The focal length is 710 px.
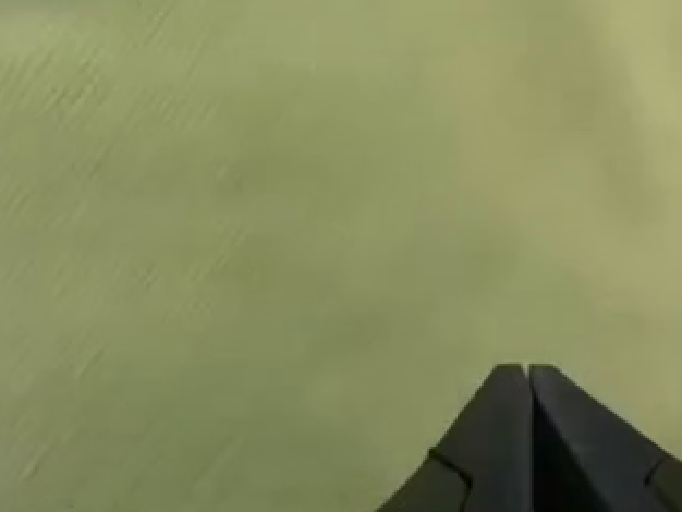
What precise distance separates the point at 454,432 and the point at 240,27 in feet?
0.282

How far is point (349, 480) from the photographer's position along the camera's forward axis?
122 mm

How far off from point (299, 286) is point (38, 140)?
47mm

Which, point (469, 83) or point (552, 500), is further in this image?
point (469, 83)

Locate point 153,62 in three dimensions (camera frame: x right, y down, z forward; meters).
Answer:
(-0.031, -0.033, 0.127)

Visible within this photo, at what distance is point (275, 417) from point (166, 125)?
52 millimetres

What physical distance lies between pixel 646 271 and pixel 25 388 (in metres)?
0.116

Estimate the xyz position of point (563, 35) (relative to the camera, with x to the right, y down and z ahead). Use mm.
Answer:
(48, -47, 147)

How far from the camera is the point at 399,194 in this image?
0.132 m

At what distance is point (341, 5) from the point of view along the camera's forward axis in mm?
136

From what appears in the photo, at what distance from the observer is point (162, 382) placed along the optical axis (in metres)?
0.119

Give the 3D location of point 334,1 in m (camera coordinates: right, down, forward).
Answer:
(-0.001, -0.048, 0.136)

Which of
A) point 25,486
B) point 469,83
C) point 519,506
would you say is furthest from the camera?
point 469,83

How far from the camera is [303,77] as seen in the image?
5.21 inches

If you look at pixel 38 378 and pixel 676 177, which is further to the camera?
pixel 676 177

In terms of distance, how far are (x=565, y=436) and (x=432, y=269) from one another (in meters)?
0.058

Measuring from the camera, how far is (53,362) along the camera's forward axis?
11.6 centimetres

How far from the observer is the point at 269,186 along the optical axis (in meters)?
0.128

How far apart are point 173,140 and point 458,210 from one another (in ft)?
0.170

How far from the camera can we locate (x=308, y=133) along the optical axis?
0.429ft

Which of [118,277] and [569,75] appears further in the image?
[569,75]

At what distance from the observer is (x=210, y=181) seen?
126mm

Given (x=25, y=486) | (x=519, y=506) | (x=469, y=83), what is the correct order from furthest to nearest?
1. (x=469, y=83)
2. (x=25, y=486)
3. (x=519, y=506)
